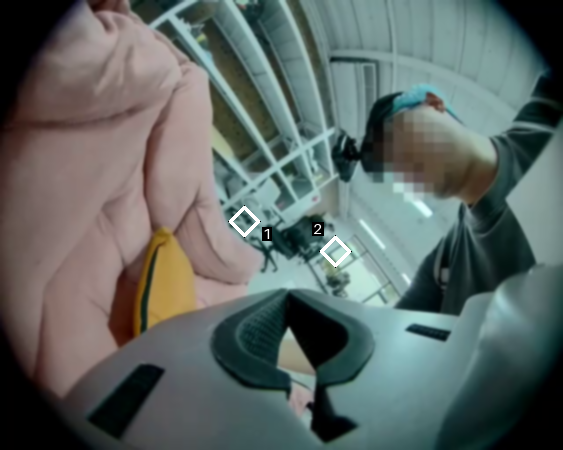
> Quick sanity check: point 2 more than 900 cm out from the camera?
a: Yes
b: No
b: No
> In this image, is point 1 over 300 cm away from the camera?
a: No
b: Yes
a: No
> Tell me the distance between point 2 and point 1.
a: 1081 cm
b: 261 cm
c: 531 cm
c: 531 cm
